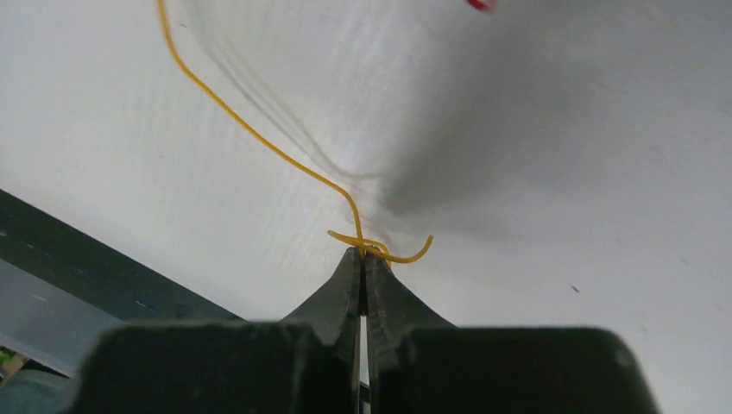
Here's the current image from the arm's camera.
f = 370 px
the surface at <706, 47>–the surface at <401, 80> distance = 7.6cm.
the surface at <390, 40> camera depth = 11.0cm.
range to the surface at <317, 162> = 14.9cm.
